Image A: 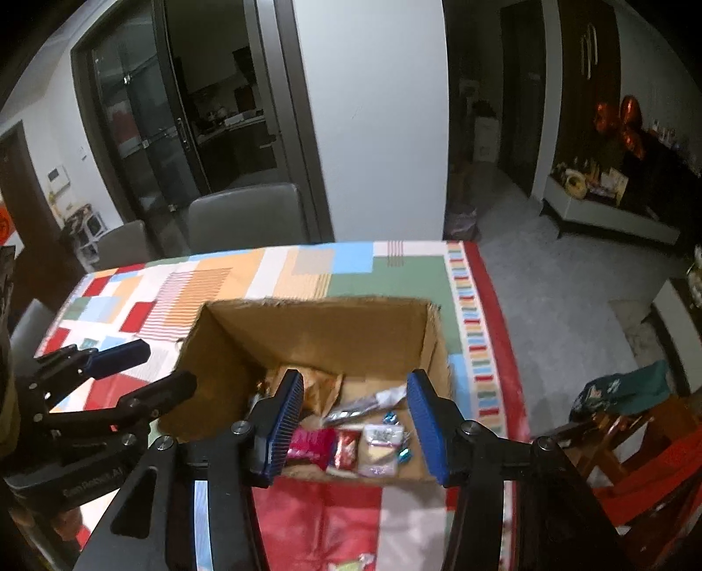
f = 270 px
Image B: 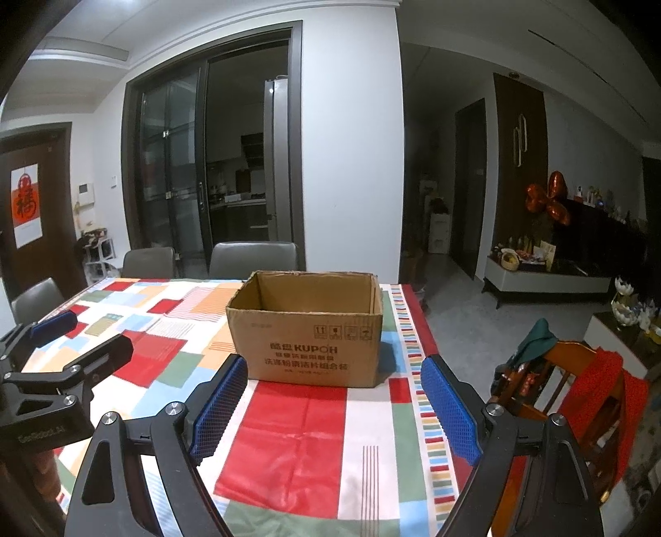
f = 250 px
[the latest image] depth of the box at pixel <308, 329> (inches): 14.0
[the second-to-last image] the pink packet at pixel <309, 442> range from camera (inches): 10.6
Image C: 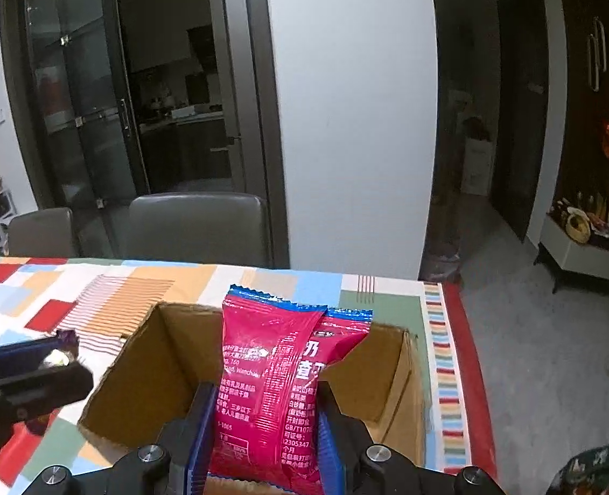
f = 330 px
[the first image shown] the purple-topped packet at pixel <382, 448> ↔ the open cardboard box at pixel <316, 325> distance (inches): 5.8
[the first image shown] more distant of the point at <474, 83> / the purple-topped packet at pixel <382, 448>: point at <474, 83>
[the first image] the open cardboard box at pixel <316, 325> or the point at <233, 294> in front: open cardboard box at pixel <316, 325>
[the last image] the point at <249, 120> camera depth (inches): 54.6
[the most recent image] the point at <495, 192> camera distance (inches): 114.7
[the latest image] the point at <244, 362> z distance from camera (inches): 4.0
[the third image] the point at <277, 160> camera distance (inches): 51.5
